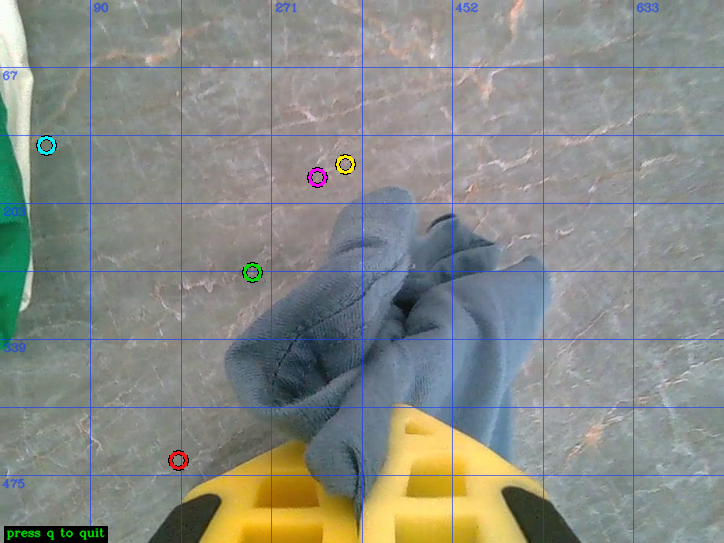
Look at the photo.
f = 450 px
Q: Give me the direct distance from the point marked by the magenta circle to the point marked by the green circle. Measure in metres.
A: The distance is about 0.079 m.
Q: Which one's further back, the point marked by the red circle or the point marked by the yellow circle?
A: The point marked by the yellow circle lies farther out.
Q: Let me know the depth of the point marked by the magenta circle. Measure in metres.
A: 0.306 m, roughly.
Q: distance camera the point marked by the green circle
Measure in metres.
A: I'd estimate 0.288 m.
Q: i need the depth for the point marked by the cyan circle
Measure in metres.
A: Roughly 0.286 m.
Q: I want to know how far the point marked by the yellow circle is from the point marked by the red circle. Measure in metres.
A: roughly 0.217 m
